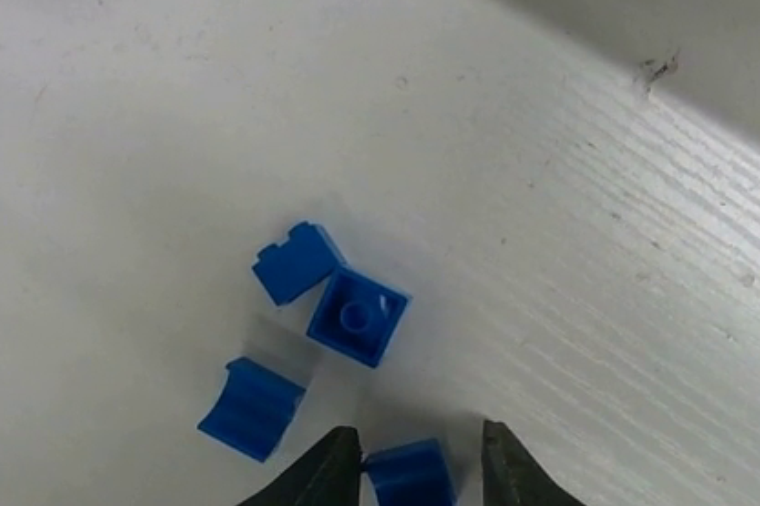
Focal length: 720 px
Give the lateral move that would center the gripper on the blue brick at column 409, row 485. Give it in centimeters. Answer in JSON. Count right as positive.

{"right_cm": -0.2}

